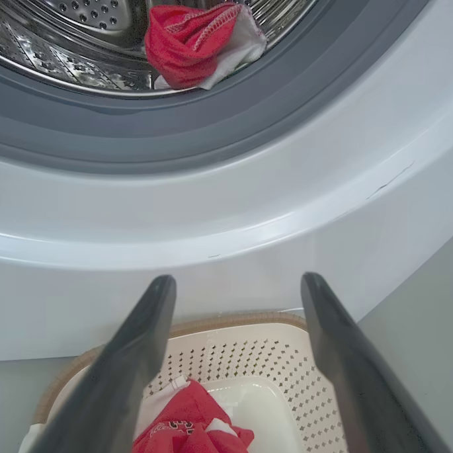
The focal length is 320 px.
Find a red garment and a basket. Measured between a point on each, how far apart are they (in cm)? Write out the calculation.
Red garment: pixel (189, 32), depth ≈ 18.8 cm
Basket: pixel (242, 352), depth ≈ 36.5 cm
Offset in the image plane ≈ 25.8 cm
Depth offset = 36.5 − 18.8 = 17.7 cm
Straight-line distance = √(offset in the image plane² + depth offset²) = √(25.8² + 17.7²) = 31.3 cm
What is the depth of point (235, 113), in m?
0.176
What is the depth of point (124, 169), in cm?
19.2
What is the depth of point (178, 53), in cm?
19.0
